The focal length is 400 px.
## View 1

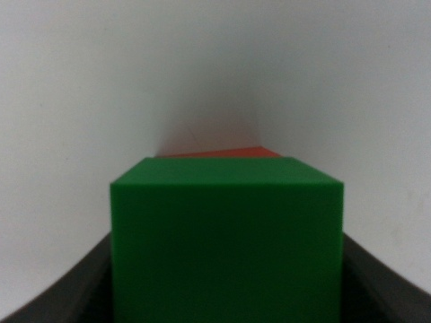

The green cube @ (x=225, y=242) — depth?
It's about 3.7 inches away.
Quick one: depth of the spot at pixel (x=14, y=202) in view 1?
Close to 6.9 inches.
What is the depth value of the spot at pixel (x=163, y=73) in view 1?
Somewhere near 6.9 inches.
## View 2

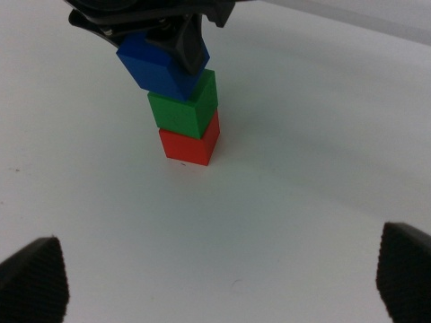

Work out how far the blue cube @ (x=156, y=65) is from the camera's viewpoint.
Somewhere near 12.3 inches.
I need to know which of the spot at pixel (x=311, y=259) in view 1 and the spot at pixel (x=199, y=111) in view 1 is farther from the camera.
The spot at pixel (x=199, y=111) in view 1 is farther.
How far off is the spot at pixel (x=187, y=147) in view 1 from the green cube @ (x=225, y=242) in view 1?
My estimate is 3.4 inches.
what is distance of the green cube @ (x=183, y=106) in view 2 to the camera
It's about 15.0 inches away.
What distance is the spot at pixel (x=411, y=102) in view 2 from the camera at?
Its depth is about 19.4 inches.
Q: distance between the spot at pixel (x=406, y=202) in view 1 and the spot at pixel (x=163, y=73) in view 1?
Best guess: 5.0 inches.
